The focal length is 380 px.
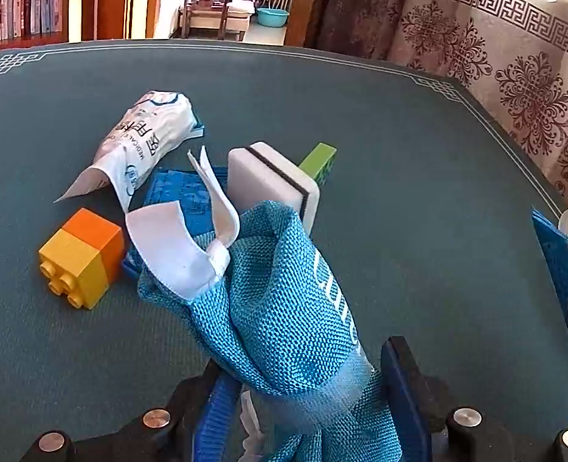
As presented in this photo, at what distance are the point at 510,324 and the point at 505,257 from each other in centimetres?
6.9

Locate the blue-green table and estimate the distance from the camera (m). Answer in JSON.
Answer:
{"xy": [8, 369], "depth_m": 0.146}

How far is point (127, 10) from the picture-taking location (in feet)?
3.775

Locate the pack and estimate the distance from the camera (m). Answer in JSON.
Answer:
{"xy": [565, 283], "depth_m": 0.144}

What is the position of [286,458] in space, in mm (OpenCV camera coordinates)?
(-1, 63, 91)

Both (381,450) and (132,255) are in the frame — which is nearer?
(381,450)

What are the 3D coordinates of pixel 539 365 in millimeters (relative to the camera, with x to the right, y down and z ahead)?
(172, 90, 199)

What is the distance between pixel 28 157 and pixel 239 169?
0.638ft

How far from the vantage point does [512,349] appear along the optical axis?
0.207 metres

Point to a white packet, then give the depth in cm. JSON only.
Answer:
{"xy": [142, 143], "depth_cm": 22.8}

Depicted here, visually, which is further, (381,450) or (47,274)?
(47,274)

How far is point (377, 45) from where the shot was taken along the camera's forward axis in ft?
2.874

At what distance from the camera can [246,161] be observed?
0.728ft

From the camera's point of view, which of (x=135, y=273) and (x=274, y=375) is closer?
(x=274, y=375)

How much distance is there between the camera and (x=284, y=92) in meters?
0.399

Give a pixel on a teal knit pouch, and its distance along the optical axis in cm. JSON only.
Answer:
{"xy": [287, 308], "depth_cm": 8.7}

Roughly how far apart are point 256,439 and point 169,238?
7.4 cm

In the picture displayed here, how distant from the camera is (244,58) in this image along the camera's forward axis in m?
0.452

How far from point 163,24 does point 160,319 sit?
9.652 feet

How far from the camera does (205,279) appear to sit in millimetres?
87

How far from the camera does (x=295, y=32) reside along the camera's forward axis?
0.636 m
